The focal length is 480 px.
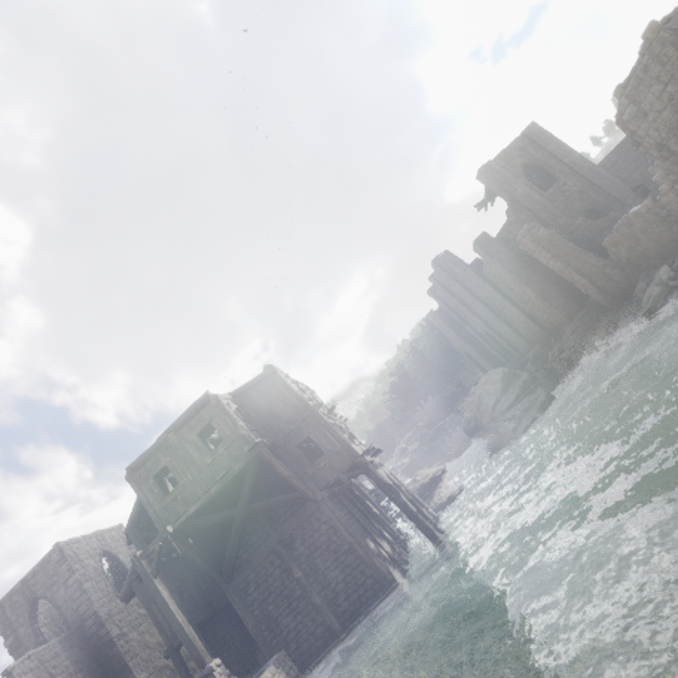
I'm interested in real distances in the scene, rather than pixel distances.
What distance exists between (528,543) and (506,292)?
3025 cm

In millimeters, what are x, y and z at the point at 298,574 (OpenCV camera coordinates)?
(-1638, 8964, 18451)

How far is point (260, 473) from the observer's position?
19.8m

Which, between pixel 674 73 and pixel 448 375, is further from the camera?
pixel 448 375

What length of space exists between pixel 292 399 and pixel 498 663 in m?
13.1

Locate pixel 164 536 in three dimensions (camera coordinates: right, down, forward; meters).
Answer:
(-5.08, 5.66, 13.65)

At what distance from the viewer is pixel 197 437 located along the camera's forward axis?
1836cm

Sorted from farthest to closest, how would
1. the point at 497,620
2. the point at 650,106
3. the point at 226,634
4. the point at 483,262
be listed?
the point at 483,262
the point at 226,634
the point at 650,106
the point at 497,620

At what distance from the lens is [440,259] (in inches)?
1818

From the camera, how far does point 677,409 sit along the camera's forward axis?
1289cm

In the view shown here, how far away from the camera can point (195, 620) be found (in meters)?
19.3

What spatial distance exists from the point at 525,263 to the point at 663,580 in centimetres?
3111

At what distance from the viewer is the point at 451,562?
16860 millimetres

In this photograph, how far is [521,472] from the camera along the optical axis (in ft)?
68.9

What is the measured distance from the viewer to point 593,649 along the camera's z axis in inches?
284

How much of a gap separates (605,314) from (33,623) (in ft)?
129

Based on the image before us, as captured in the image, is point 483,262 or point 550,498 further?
point 483,262

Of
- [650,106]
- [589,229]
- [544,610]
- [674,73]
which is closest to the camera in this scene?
[544,610]

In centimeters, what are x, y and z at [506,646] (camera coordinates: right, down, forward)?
(303, 562, 918)

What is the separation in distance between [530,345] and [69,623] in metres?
39.5

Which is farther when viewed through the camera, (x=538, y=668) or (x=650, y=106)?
(x=650, y=106)

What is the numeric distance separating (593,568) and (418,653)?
5.09 m

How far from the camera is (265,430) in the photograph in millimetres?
20175
